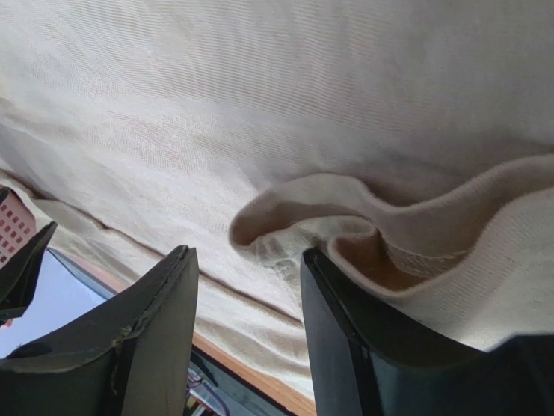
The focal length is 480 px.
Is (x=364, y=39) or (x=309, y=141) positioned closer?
(x=364, y=39)

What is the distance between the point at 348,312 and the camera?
9.2 cm

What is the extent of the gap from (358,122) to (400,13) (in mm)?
30

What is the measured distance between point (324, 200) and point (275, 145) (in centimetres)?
2.0

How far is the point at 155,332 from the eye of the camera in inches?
3.48

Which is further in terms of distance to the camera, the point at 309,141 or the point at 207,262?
the point at 207,262

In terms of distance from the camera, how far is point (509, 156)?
8.9 cm

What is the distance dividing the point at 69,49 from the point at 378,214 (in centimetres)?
11.9

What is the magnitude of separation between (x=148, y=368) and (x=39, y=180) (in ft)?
1.105

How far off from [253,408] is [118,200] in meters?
0.402

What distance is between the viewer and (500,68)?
7.6 centimetres

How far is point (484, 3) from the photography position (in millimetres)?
69

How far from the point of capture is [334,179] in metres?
0.119

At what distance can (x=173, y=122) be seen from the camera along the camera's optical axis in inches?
5.99

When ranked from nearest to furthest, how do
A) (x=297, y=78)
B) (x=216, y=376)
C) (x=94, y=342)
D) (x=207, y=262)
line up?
(x=94, y=342), (x=297, y=78), (x=207, y=262), (x=216, y=376)

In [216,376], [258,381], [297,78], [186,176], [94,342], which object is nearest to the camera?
[94,342]

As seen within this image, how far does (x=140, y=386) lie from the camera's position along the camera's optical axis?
7.7 centimetres

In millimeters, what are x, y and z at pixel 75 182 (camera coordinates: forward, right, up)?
(291, -125, 16)

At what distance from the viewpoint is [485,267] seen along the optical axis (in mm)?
95

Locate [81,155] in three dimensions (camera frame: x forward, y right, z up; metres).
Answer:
(0.240, -0.100, 0.027)

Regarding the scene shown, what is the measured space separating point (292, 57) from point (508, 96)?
43 mm

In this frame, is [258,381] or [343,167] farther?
[258,381]

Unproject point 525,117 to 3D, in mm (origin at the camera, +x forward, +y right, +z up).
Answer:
(80, 40, 15)
